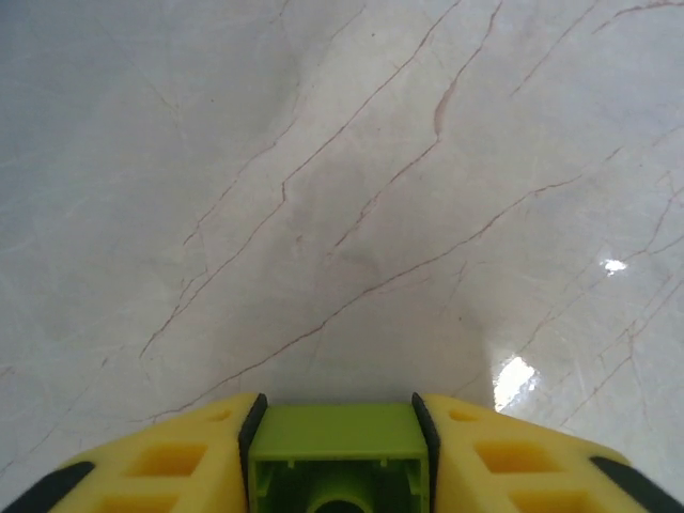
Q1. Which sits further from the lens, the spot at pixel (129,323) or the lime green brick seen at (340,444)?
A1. The spot at pixel (129,323)

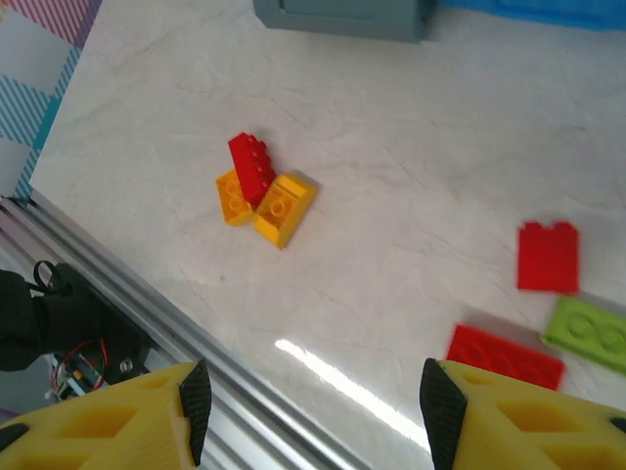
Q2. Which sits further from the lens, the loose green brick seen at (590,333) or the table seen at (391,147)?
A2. The table

